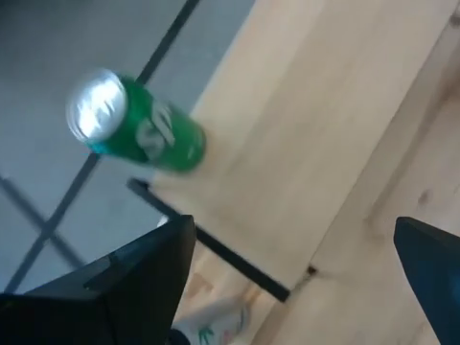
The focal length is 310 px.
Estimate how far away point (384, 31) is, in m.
0.300
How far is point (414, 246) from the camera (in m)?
0.094
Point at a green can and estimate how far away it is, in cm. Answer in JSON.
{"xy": [131, 126], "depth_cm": 22.7}
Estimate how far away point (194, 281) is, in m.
0.473
